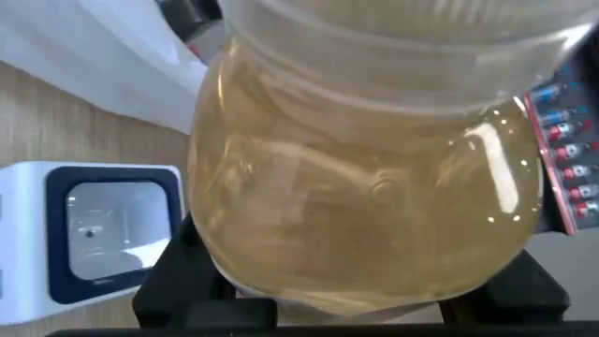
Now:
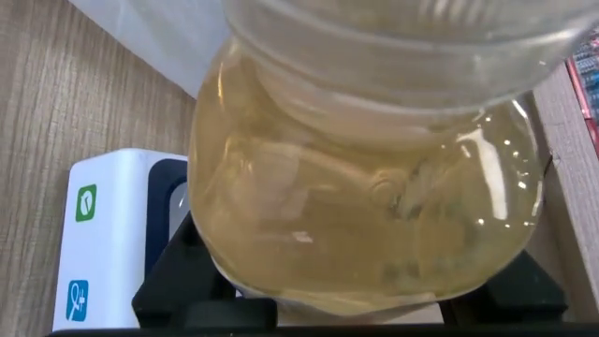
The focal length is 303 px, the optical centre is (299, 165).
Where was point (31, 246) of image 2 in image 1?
out of view
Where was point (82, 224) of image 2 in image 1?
out of view
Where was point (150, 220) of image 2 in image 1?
[50, 217]
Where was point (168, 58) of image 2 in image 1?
[67, 76]
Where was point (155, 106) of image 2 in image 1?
[62, 118]
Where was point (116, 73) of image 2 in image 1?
[18, 94]
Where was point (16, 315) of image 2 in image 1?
out of view
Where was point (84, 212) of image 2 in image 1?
out of view
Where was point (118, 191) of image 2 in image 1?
[18, 197]
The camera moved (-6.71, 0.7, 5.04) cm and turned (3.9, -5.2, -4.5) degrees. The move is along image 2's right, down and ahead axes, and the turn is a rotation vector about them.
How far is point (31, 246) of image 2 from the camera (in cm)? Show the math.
Same point in image 1: out of view, so can't triangulate
Depth ≈ 14.5 cm
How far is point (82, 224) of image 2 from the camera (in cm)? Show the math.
Same point in image 1: out of view, so can't triangulate
Depth ≈ 14.2 cm
